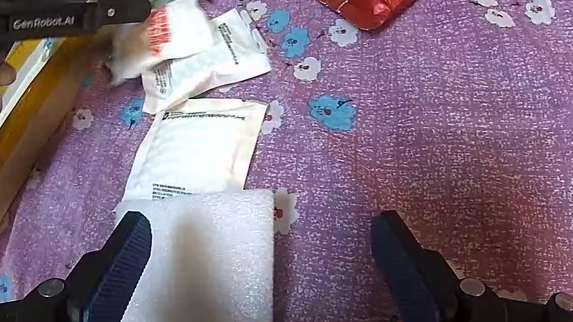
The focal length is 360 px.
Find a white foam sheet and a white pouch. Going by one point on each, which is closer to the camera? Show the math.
White foam sheet: at (201, 300), depth ≈ 11.8 cm
White pouch: at (236, 59), depth ≈ 19.6 cm
Compare the depths: 11.8 < 19.6
Closer: white foam sheet
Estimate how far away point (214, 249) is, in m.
0.126
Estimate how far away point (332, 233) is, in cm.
12.7
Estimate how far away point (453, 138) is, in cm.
12.5
